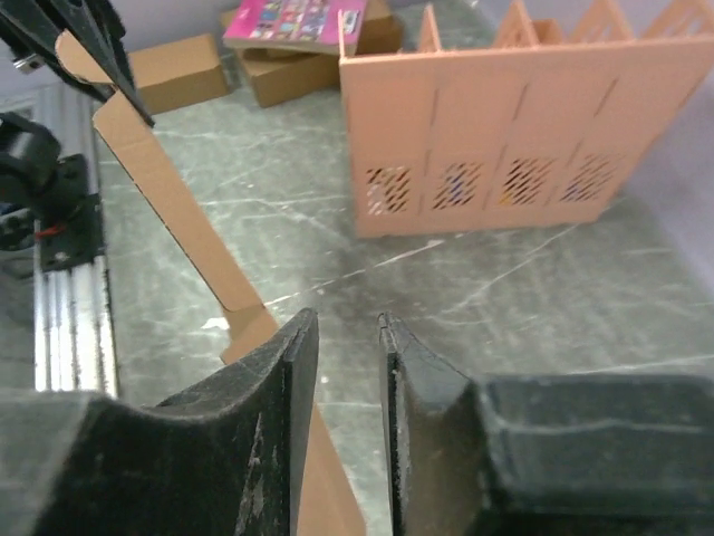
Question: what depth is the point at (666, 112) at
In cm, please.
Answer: I'd say 42.3 centimeters.

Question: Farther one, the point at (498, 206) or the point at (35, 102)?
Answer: Looks like the point at (35, 102).

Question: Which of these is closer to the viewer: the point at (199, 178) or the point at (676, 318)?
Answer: It's the point at (676, 318).

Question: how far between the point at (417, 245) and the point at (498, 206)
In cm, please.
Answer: 11.4 centimeters or so.

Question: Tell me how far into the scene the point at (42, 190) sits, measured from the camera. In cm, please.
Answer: 54.6 centimeters from the camera.

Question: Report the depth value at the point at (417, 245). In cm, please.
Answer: 58.8 centimeters, roughly.

